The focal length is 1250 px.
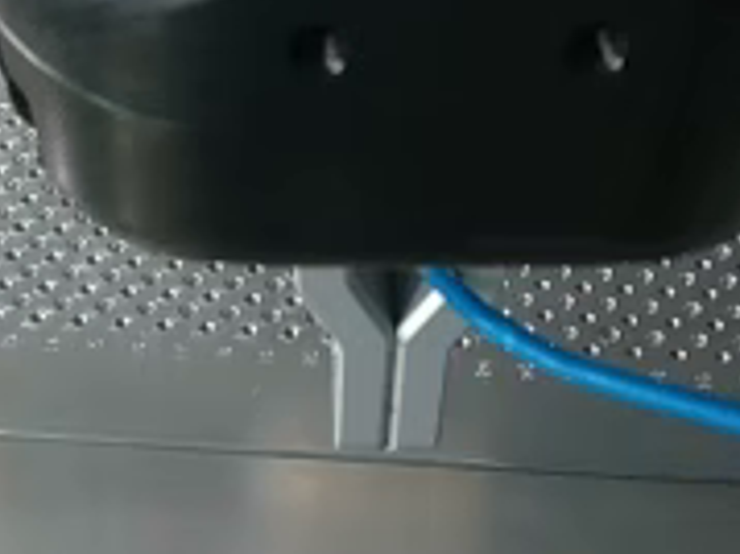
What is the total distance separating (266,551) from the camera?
0.50 m

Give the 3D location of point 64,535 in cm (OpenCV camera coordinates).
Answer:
(-12.5, 10.5, 50.0)

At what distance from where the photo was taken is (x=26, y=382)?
55.5 centimetres

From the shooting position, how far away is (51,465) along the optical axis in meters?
0.53

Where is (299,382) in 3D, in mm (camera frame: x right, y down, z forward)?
(-32, 48, 566)

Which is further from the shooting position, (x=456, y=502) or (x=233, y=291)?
(x=233, y=291)

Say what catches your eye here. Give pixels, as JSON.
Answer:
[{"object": "blue cable", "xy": [729, 415]}]

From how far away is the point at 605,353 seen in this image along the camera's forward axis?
59.0 centimetres

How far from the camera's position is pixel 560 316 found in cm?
60.4

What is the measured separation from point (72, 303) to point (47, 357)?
0.111ft

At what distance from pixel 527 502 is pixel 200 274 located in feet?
0.64

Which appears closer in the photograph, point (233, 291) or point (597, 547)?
point (597, 547)

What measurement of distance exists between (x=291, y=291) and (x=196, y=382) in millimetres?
72

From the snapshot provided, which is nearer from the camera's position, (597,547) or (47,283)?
(597,547)

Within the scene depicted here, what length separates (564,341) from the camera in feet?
1.94

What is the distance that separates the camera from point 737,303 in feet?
2.02

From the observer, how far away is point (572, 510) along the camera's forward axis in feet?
1.73

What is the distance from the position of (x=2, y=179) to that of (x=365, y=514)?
274 millimetres
